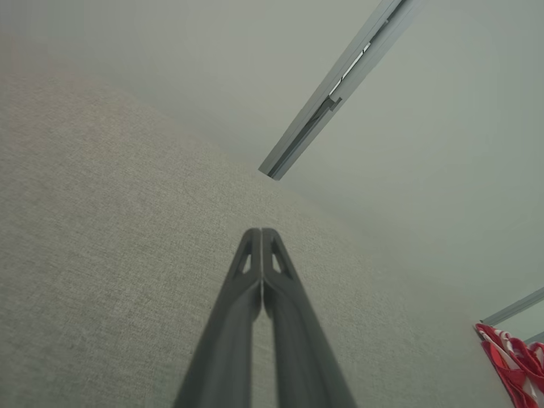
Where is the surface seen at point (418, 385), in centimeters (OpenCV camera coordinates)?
(14.6, 18.1, 28.1)

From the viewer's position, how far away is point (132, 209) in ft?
0.72

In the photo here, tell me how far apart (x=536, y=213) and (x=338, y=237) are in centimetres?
75.7

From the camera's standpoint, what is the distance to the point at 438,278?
951mm

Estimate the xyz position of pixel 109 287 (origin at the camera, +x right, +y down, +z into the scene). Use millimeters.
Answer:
(-99, 51, 168)

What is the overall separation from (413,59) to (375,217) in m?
0.42

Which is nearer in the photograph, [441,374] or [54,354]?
[54,354]

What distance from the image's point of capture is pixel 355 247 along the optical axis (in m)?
0.43

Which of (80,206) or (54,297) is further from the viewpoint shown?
(80,206)

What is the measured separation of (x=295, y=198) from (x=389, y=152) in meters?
0.40

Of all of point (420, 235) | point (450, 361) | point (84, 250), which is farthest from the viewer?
point (420, 235)

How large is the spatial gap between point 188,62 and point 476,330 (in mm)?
776

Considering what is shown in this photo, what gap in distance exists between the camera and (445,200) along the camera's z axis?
30.83 inches

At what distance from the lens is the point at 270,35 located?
564 millimetres

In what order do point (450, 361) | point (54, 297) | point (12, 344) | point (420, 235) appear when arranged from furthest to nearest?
point (420, 235), point (450, 361), point (54, 297), point (12, 344)

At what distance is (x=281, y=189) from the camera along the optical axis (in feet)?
1.41

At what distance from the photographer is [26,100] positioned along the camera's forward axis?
236mm

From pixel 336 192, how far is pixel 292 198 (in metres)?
0.39

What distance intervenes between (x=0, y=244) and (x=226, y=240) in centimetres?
15.5

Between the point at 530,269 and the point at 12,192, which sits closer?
the point at 12,192

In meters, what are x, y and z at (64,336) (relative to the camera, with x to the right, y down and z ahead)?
(-0.106, 0.068, 0.139)

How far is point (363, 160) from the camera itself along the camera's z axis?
2.390ft

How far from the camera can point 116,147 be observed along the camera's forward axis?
26.1cm
